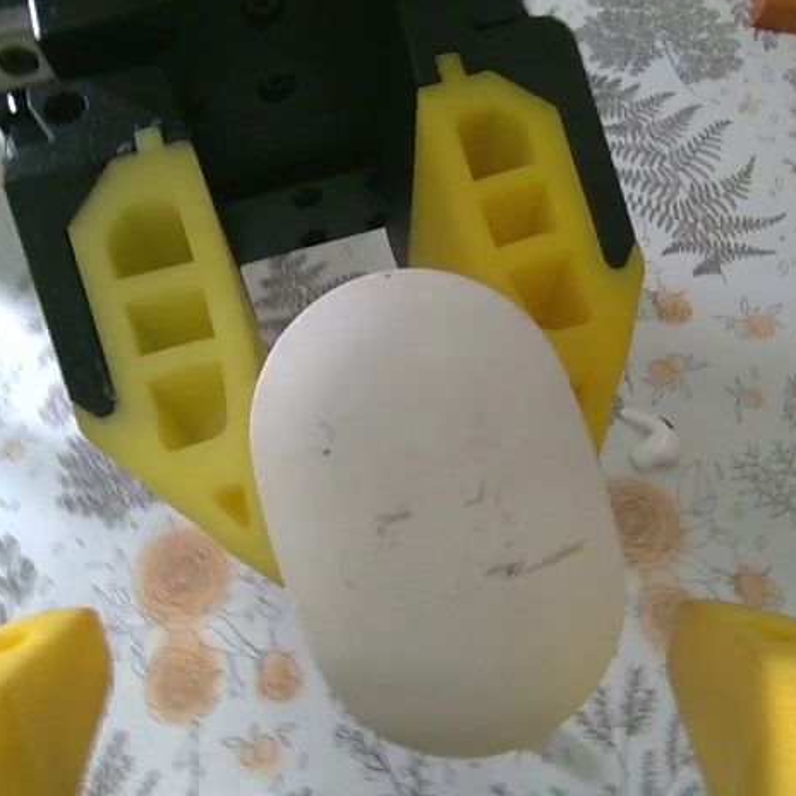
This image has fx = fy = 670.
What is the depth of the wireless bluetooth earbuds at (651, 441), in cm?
29.3
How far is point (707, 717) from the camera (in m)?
0.09
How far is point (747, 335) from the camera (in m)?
0.33
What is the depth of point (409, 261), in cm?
13.5
